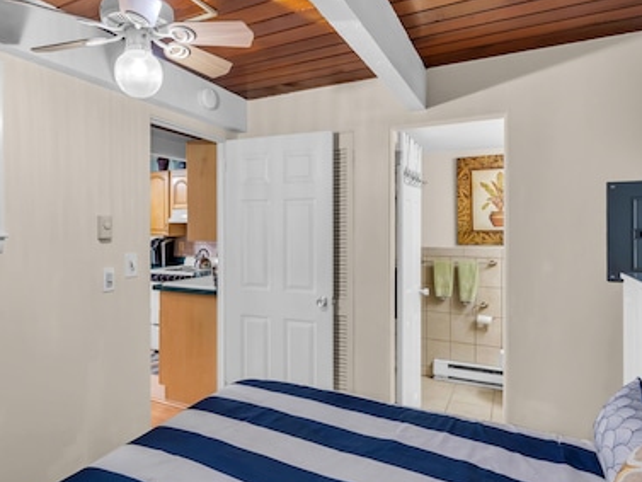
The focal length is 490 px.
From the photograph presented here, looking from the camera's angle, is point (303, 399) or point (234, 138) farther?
point (234, 138)

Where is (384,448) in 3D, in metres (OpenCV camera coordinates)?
(0.18, 0.63, 1.51)

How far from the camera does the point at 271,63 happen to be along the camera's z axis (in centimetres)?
270

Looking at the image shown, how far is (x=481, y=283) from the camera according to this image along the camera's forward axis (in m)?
4.49

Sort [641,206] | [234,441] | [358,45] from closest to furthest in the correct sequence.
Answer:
1. [234,441]
2. [358,45]
3. [641,206]

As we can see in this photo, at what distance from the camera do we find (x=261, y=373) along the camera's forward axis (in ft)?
10.7

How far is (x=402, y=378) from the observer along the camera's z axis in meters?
3.07

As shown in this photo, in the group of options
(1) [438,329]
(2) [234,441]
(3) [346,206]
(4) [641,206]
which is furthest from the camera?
(1) [438,329]

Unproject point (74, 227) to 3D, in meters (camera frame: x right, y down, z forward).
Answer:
(-1.16, -0.06, 2.16)

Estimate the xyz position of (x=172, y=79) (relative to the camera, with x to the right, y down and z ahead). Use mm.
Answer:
(-852, -921, 2672)

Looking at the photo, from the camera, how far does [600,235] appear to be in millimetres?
2580

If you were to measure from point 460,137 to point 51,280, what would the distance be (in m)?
3.01

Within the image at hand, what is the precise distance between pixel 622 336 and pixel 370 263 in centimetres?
131

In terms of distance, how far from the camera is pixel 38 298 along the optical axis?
6.53ft

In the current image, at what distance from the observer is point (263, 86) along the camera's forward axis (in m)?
3.11

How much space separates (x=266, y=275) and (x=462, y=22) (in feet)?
6.08

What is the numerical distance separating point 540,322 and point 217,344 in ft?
6.73

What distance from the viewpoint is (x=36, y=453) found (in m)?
1.99

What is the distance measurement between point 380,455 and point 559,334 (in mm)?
1595

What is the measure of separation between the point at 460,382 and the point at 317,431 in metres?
3.12

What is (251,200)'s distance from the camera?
327cm

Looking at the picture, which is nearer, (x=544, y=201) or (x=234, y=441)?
(x=234, y=441)

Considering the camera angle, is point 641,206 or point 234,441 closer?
point 234,441
